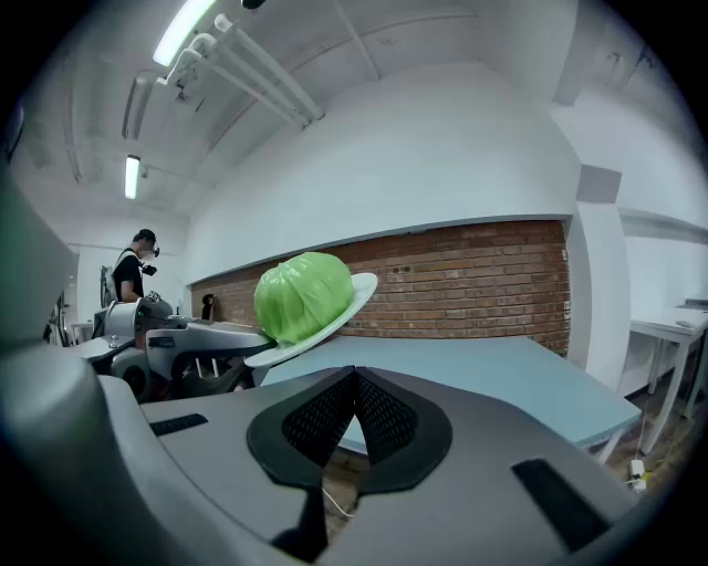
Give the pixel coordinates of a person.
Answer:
(131, 265)

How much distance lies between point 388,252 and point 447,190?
49.9 cm

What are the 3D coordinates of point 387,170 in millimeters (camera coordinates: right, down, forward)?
(193, -696, 906)

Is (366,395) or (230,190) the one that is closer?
(366,395)

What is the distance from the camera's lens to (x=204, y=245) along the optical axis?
6.897 ft

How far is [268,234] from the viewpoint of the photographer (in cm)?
135.4

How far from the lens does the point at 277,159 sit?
136.3 cm

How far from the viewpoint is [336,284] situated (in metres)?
0.137

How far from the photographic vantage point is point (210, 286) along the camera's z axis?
214.9cm

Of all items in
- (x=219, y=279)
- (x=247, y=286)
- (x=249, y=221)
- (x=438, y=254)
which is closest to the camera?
(x=438, y=254)

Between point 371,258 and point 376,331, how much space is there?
1.575 feet

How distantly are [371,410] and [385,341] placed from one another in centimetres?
94.6

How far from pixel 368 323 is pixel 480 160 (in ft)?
3.952

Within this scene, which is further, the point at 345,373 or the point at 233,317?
the point at 233,317

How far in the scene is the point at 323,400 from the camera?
0.238ft

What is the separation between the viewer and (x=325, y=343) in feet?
3.260

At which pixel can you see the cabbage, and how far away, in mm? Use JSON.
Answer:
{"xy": [300, 292], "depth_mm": 121}

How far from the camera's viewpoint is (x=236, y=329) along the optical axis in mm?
124

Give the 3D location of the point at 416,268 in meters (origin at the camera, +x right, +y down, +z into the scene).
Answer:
(0.361, -0.092, 0.968)
